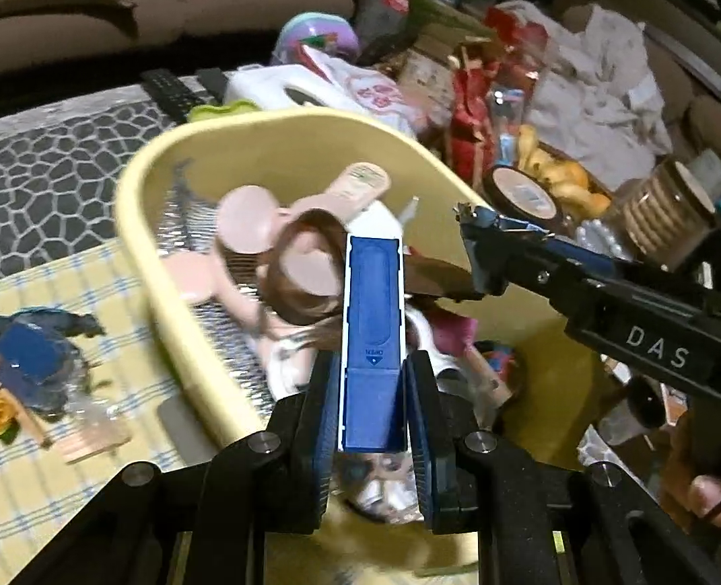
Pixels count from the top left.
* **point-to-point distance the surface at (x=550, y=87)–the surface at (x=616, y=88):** 12.3 inches.
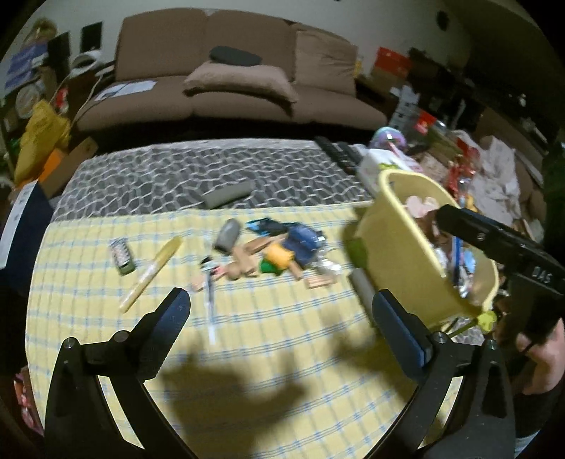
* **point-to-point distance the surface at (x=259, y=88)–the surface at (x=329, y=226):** 30.3 inches.
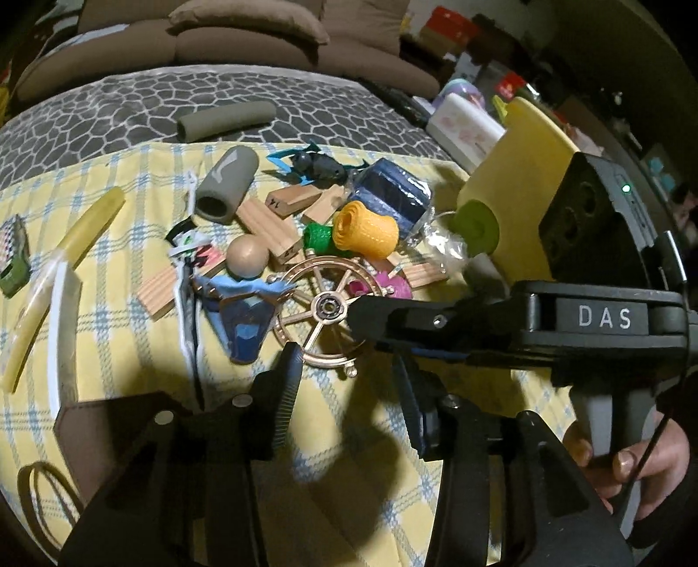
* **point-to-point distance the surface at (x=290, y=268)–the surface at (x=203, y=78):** 13.0 inches.
